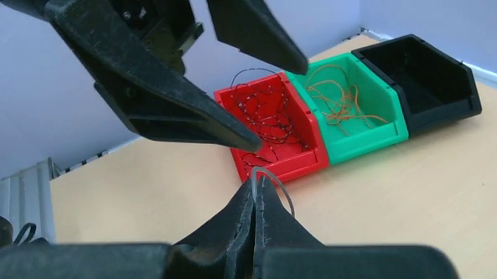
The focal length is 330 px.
In the pointing direction, the distance still to close between the jaws and the red tray located at column 266, row 103 is 326 mm.
Straight-line range from the fingertips to the green tray located at column 377, row 96: 391 mm.
For the fingers to line up with the red tray located at column 266, row 103, the hand should shift 2 mm right.
